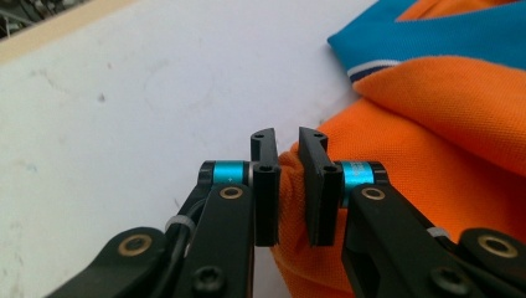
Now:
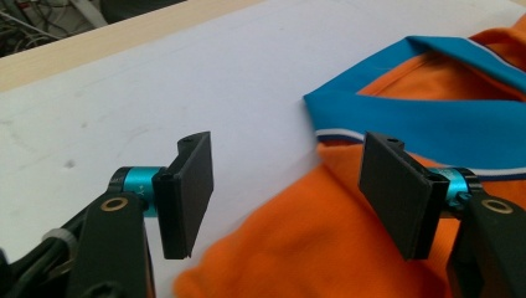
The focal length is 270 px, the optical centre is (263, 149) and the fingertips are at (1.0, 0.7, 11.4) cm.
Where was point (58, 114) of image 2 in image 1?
[86, 60]
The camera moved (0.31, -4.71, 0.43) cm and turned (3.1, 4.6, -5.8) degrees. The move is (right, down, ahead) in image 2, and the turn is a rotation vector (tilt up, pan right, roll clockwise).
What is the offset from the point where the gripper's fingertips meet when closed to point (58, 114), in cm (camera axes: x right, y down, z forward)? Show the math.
Same point in image 1: (86, 60)
Lens distortion: small
Corrected for the turn = (86, 60) rotated by (-3.1, -4.6, 5.8) degrees = (67, 52)
Parallax in y = 52 - 114 = -62 px
Pixels from centre = 52 - 149 = -97 px
Depth = (focal length · move down - pixels from centre · move ahead) / parallax = (270 · (-4.71) - (-97) · 0.43) / (-62) = (-1271.7 - (-41.71)) / (-62) = -1229.99 / (-62) = 19.8 cm
Right of the camera = (x - centre x) · depth / focal length = (58 - 263) · 19.8 / 270 = -15.0 cm
Down from the camera = (y - centre y) · depth / focal length = (114 - 149) · 19.8 / 270 = -2.6 cm
Offset = (right, down, depth) - fingertips = (-15.0, -2.6, 19.8) - (1.0, 0.7, 11.4) = (-16.0, -3.3, 8.4) cm
Between the fingers? no
